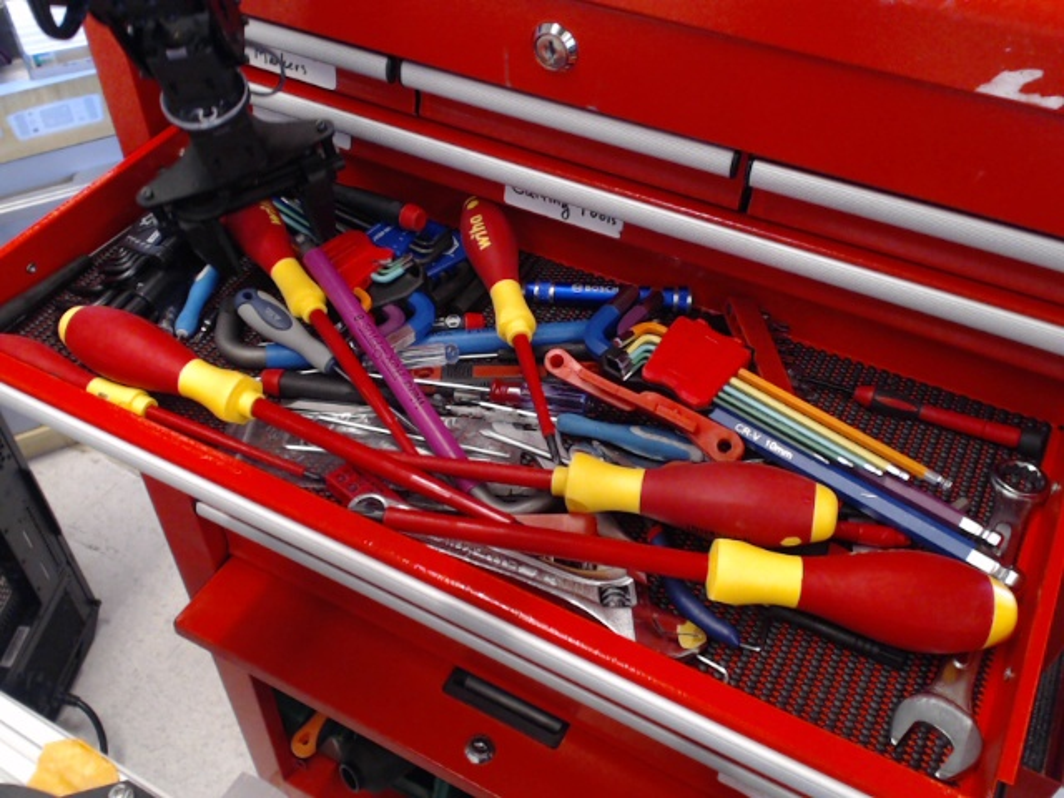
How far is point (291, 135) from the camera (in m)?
0.513
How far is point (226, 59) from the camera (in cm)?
45.2
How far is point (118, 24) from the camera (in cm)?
41.9
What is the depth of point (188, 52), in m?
0.433
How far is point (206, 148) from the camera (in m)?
0.479
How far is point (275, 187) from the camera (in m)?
0.527
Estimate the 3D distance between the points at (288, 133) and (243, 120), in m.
0.041
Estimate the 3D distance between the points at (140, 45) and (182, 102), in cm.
2.8
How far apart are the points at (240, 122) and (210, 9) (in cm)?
6.8
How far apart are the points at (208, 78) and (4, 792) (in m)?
0.303
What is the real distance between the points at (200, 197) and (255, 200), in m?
0.027
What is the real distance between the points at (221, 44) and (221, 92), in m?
0.020
